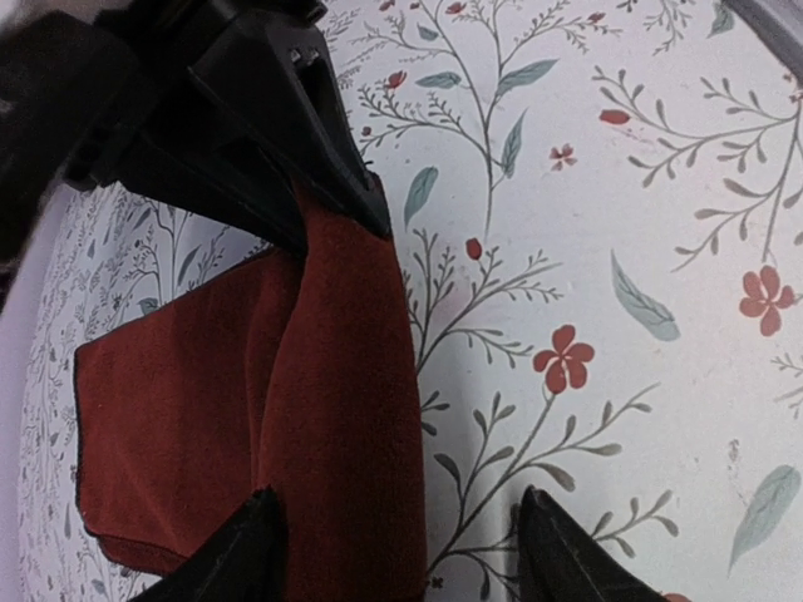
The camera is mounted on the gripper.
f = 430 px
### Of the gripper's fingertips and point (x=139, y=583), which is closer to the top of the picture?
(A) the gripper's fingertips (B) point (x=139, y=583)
(A)

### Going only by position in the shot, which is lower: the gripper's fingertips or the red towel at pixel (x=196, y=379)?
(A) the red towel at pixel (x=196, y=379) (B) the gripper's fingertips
(B)

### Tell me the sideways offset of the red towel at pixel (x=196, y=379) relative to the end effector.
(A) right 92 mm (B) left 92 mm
(B)

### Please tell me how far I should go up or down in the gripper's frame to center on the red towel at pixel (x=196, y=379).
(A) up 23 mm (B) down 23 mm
(B)

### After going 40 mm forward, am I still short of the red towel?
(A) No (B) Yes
(B)

